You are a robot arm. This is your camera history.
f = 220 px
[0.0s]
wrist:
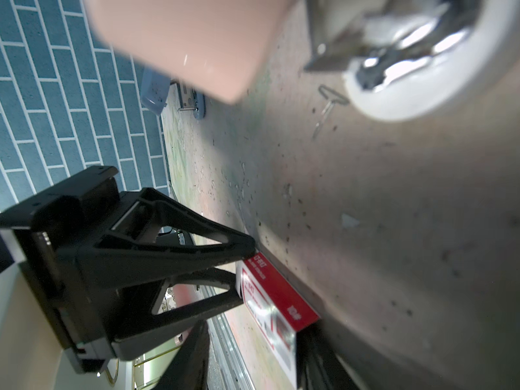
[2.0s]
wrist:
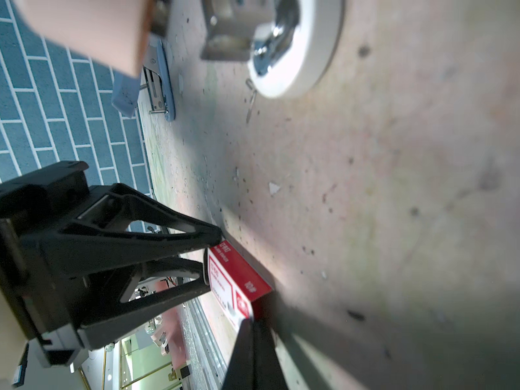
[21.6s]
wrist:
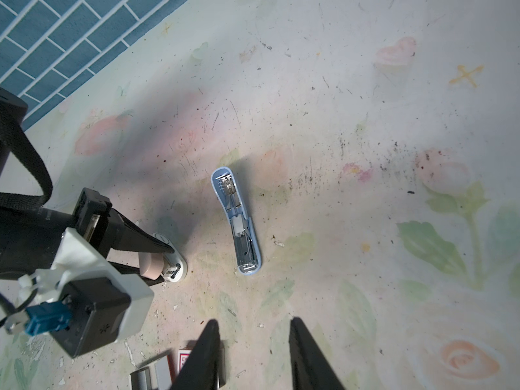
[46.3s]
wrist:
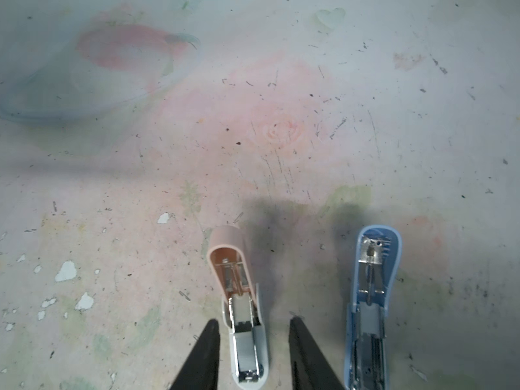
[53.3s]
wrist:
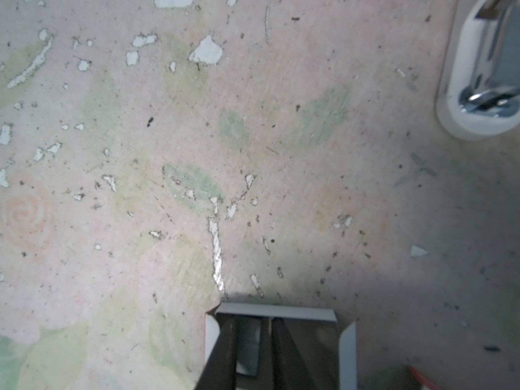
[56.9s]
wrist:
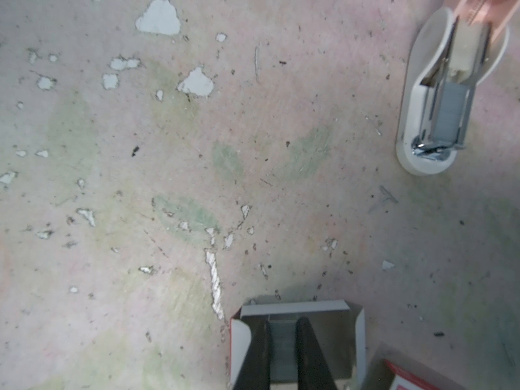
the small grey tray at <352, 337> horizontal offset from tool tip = Right 3.2cm
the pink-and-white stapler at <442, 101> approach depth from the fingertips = 4.4cm
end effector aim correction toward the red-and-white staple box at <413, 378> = Right 6.5cm, down 3.1cm
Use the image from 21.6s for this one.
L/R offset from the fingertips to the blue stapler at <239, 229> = Left 1.0cm
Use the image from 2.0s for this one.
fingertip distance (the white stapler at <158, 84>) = 19.1cm
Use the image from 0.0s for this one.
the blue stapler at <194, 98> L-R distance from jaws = Left 4.4cm
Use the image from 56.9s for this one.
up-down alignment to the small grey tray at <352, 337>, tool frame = Down 0.5cm
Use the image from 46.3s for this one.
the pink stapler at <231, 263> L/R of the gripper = Left
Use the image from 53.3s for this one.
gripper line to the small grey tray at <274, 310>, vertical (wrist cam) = Up 0.6cm
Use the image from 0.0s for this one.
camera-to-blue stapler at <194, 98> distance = 18.1cm
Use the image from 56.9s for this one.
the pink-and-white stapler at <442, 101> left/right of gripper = Right
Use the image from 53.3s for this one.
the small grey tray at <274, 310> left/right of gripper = Right
